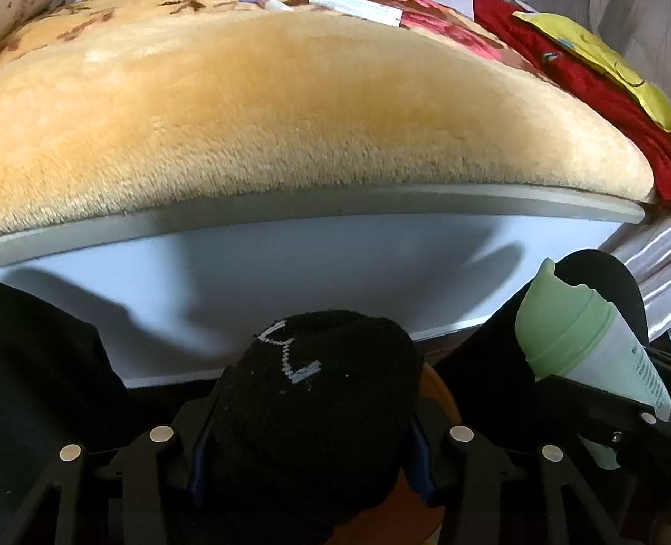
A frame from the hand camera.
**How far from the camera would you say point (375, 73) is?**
Approx. 129 millimeters.

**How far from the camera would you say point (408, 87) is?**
Approx. 134 millimeters.

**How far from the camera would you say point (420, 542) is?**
Approx. 210 millimeters.

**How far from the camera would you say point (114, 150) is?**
Approx. 99 millimeters.

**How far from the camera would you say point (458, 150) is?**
Approx. 153 millimeters.

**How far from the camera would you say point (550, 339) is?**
Approx. 97 millimeters.

